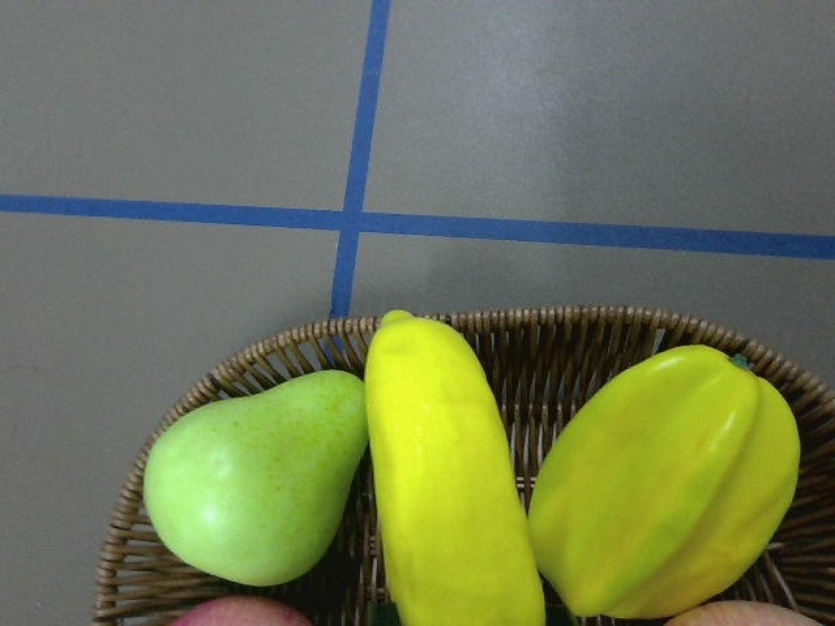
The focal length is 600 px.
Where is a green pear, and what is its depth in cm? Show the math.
Location: (249, 484)
Opposite edges: (152, 521), (360, 459)
Span in the image = √((360 - 152)² + (521 - 459)²) = 217 px
True span ≈ 7.7 cm
Distance = focal length × true span / span in the image = 600 × 7.7 / 217 = 21.3 cm
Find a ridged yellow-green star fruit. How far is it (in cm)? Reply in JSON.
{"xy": [666, 484], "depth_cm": 18.3}
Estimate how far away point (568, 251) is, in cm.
27.5
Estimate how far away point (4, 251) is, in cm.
33.5
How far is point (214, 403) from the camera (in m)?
0.235
